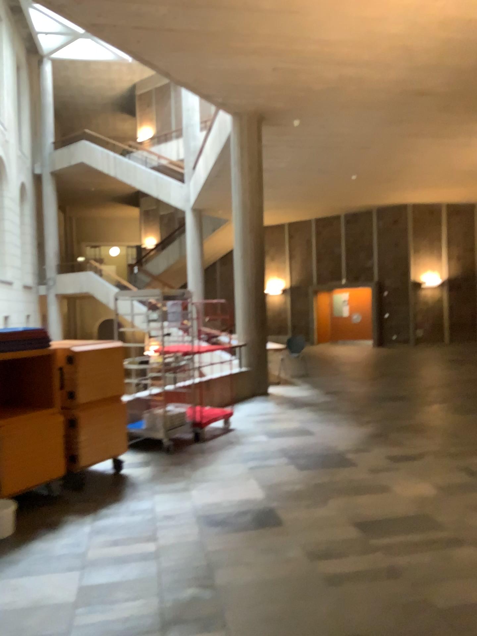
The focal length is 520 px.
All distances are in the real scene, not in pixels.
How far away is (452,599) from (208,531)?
5.30ft

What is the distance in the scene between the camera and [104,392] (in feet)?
15.9

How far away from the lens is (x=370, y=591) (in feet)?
9.33

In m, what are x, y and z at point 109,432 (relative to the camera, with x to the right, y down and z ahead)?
(-1.22, 1.09, 4.89)

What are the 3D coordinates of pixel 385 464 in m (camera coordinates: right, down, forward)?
(1.36, 1.38, 4.88)

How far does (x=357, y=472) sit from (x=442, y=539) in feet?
4.33

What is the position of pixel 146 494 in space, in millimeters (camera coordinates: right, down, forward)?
(-784, 1504, 4418)

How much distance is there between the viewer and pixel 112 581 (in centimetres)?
302

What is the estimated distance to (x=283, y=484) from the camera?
14.9 ft

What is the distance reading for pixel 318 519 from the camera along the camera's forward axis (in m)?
3.83

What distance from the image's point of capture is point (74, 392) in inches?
180

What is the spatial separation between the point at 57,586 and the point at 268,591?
1.20 metres

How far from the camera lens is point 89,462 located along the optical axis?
15.3 ft

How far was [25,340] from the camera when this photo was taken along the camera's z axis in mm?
4281

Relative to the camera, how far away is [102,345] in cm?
476
